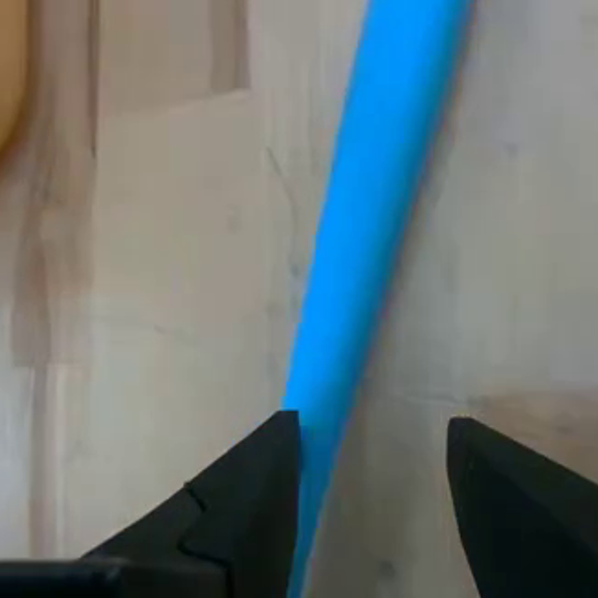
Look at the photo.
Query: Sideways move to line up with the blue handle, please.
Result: right: 0.9 cm
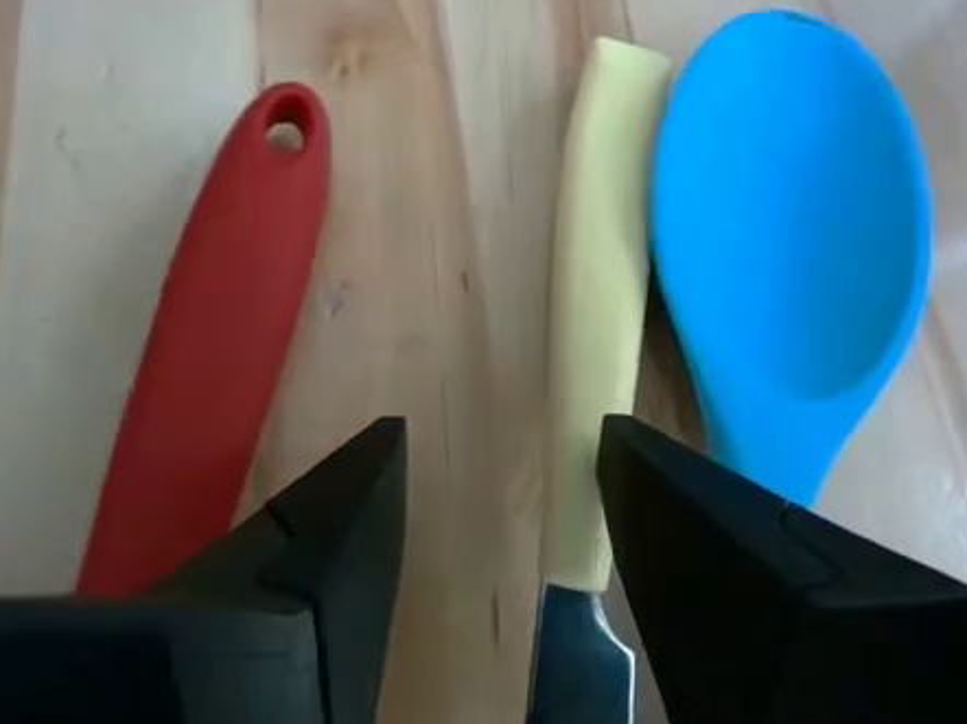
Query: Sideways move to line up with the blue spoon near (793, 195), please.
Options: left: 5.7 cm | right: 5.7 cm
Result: right: 5.7 cm
